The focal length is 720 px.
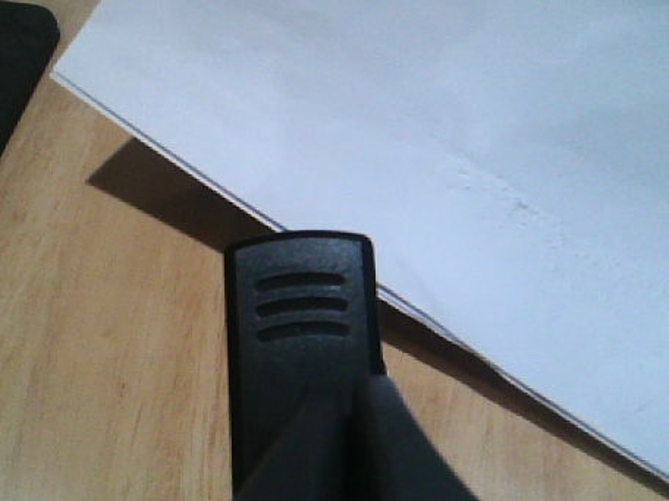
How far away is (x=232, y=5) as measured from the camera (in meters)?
0.260

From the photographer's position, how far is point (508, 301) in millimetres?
241

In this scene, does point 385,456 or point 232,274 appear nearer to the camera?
point 385,456

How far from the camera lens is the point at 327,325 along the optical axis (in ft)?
0.483

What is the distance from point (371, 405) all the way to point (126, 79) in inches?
6.92

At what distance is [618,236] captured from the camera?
24.8 centimetres

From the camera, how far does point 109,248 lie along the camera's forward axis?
0.829ft

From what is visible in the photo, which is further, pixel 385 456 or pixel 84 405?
pixel 84 405

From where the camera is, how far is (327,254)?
0.492ft

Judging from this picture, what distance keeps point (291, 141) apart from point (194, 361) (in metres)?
0.079

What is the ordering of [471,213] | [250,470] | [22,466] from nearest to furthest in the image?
[250,470] < [22,466] < [471,213]

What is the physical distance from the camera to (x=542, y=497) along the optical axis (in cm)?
21.1

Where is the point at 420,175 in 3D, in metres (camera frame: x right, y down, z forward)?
(0.029, -0.026, 0.244)

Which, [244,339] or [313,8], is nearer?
[244,339]

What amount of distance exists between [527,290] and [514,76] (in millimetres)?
82

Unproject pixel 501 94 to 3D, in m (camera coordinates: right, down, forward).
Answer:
(0.060, -0.057, 0.261)

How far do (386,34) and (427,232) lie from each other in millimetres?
77

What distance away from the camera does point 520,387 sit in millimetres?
227

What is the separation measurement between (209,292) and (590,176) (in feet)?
0.460

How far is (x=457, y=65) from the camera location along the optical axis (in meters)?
0.261

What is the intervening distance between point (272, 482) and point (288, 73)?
0.621ft

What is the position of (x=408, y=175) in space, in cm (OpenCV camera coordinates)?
(2.5, -2.5, 24.2)

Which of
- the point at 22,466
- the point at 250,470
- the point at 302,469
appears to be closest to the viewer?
the point at 302,469
